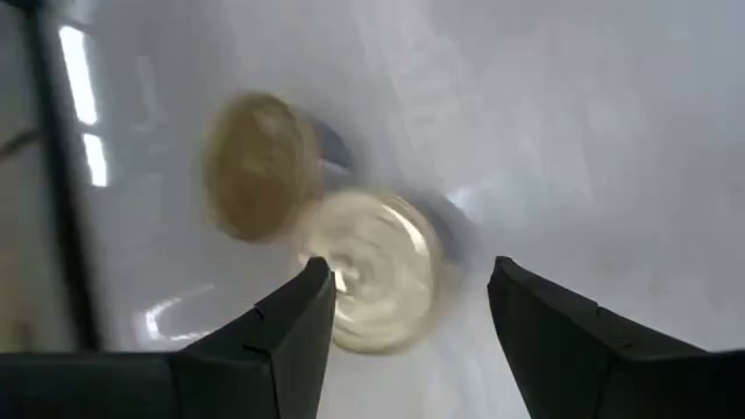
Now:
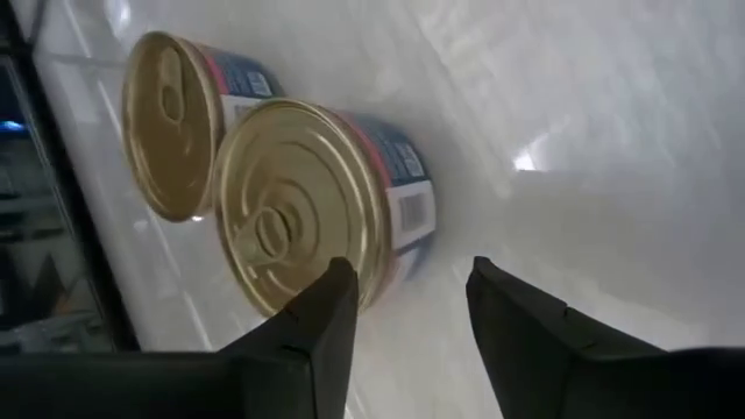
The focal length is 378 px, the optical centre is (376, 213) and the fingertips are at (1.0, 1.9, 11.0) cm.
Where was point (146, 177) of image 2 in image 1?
[221, 202]
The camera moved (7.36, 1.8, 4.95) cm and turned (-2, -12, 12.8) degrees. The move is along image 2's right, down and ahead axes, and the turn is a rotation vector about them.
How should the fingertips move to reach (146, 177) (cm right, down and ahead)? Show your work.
Match in image 1: (221, 202)
Lens distortion: small
Corrected for the turn = (221, 202) rotated by (2, 12, -12.8) degrees = (307, 214)
Shift in x = 307 - 146 = 161 px
Pixels from centre = 307 - 376 = -69 px
Depth = (focal length * move right - pixels from centre * move ahead) / shift = (378 * 7.36 - (-69) * 4.95) / 161 = (2782.08 - (-341.55)) / 161 = 3123.63 / 161 = 19.4 cm
Right of the camera = (x - centre x) * depth / focal length = (146 - 376) * 19.4 / 378 = -11.8 cm
Down from the camera = (y - centre y) * depth / focal length = (177 - 213) * 19.4 / 378 = -1.8 cm
From the fingertips = (right, down, depth) - fingertips = (-11.8, -1.8, 19.4) - (1.0, 1.9, 11.0) = (-12.8, -3.7, 8.4) cm
Would the fingertips close on that exact spot? no
